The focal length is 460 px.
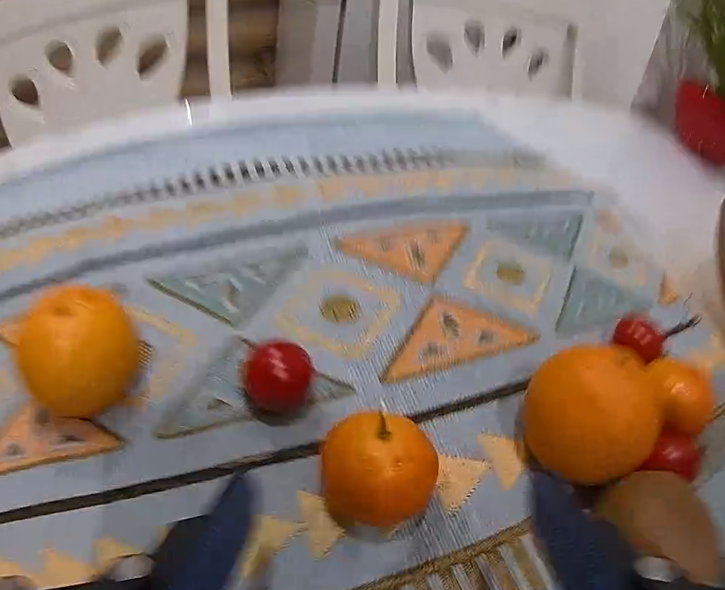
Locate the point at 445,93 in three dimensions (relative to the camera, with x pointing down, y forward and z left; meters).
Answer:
(-0.237, 0.499, -0.092)

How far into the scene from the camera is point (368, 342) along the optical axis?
0.211 metres

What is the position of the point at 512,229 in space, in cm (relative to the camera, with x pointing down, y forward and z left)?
(-4.3, 28.2, -9.5)

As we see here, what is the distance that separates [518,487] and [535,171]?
0.875 ft

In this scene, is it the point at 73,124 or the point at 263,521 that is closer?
the point at 263,521

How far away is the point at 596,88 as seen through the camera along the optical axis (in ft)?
2.255

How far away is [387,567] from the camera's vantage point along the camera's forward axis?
14.1 cm

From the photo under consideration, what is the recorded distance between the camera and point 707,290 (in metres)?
0.290

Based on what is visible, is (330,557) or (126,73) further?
(126,73)

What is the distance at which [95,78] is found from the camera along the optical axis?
18.08 inches

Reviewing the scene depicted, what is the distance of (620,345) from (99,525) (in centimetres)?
25.6

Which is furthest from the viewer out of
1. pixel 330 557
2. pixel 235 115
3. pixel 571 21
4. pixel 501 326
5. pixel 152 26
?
pixel 571 21

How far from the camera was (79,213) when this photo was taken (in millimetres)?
258

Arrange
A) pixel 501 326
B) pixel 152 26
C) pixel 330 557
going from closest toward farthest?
pixel 330 557, pixel 501 326, pixel 152 26

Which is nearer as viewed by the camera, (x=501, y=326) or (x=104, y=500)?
(x=104, y=500)

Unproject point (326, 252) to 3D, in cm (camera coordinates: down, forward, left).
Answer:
(-2.3, 24.7, 1.9)

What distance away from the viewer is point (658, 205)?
0.388 metres

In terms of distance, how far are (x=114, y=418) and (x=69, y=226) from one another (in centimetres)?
14.3

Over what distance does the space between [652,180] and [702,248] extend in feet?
0.401

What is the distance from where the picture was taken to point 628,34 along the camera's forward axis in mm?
588

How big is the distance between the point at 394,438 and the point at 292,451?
0.161 feet

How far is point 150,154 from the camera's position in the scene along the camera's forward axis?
33.0 centimetres

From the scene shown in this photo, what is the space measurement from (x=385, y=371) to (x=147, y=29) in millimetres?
529
